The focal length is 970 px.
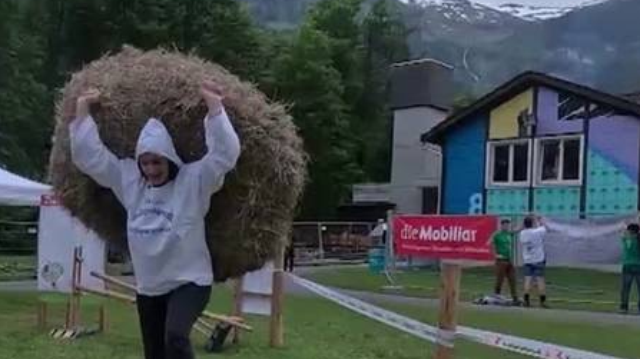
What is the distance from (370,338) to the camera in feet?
43.7

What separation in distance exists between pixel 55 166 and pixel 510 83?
3062 cm

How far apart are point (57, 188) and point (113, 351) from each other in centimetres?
531

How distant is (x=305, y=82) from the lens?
2253 inches

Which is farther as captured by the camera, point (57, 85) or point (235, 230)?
point (57, 85)

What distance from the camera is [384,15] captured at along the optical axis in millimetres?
72036

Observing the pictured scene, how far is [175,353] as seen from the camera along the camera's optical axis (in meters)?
5.02

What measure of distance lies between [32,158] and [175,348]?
118 ft

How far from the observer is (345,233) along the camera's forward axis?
42.4 metres

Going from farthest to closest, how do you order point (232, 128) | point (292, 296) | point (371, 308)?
point (292, 296), point (371, 308), point (232, 128)

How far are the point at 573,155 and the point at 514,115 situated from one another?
2.54 meters

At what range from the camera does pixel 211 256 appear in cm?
547

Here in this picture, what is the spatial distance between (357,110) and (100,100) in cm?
6191

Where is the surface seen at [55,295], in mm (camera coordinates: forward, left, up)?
(17236, 4837, -2122)

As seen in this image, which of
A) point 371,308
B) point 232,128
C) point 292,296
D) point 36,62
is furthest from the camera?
point 36,62

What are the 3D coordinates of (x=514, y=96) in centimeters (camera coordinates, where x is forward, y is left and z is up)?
(3580, -667, 287)

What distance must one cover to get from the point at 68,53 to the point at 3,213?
44.5ft

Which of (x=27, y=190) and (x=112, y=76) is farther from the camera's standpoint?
(x=27, y=190)

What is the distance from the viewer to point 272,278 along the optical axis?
12.1 m

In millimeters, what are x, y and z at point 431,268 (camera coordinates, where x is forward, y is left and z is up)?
(32482, -3548, -2910)

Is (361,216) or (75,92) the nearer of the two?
(75,92)

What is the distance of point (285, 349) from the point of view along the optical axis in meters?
11.6

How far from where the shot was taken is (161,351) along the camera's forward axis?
16.9 ft
